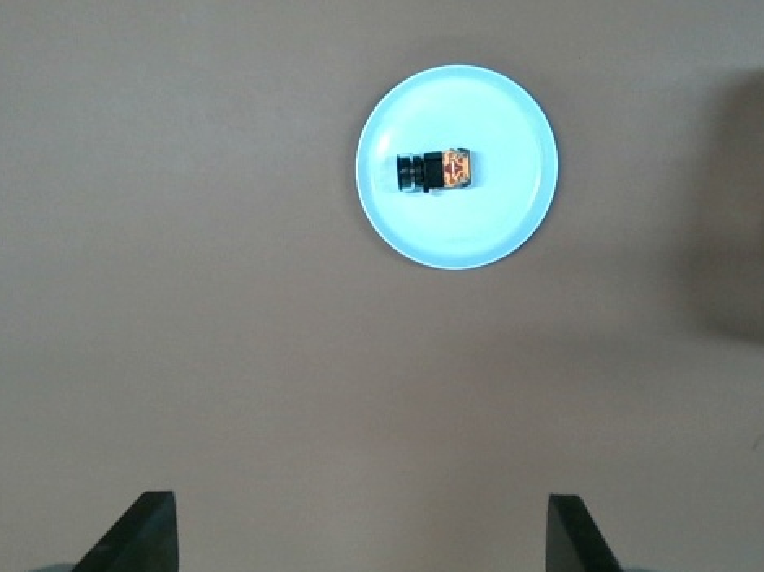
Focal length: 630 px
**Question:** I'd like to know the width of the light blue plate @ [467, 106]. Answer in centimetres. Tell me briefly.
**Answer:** Edge to edge, the light blue plate @ [467, 106] spans 18.5 cm.

